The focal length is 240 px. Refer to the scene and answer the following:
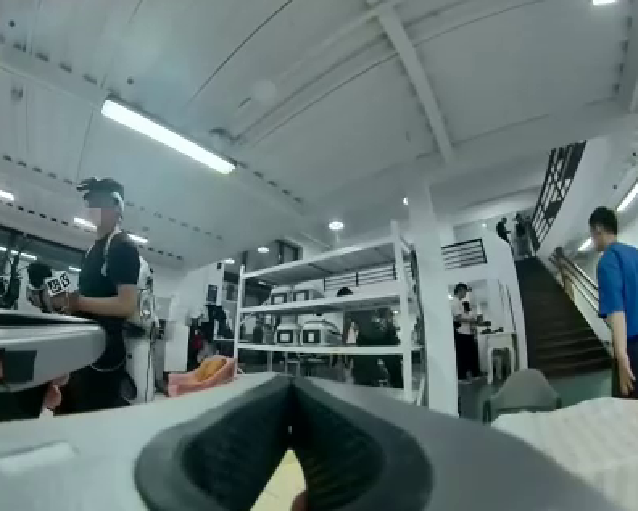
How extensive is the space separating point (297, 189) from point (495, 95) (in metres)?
2.42

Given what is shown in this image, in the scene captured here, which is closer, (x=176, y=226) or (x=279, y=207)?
(x=279, y=207)

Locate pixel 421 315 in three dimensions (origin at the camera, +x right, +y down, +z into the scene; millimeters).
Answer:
(932, 536, 2107)

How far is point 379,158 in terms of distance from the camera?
260.9 centimetres

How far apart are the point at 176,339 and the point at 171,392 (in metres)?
2.74

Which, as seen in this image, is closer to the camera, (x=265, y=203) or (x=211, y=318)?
(x=265, y=203)

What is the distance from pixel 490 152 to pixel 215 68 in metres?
2.65

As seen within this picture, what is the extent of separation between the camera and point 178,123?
1899mm

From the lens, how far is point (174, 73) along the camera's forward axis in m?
1.44

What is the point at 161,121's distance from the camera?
1508mm

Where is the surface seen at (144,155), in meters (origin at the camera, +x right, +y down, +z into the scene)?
(-1.954, -1.148, 2.214)

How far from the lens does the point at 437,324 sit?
199.2cm

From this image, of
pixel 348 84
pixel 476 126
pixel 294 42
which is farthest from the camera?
pixel 476 126

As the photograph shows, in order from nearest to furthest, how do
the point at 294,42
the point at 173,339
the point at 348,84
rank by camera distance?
the point at 294,42
the point at 348,84
the point at 173,339

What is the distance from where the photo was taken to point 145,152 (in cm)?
217.1

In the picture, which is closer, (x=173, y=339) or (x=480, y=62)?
(x=480, y=62)

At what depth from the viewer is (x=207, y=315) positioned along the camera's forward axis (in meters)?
5.35

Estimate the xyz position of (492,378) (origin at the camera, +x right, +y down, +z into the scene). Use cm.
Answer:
(273.7, 188.4, 317.4)

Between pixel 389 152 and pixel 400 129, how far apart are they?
12.82 inches

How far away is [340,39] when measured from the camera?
4.497 feet

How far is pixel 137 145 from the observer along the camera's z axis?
2.06 m

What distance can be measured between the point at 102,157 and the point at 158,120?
1428 millimetres

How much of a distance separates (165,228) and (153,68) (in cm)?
303.8
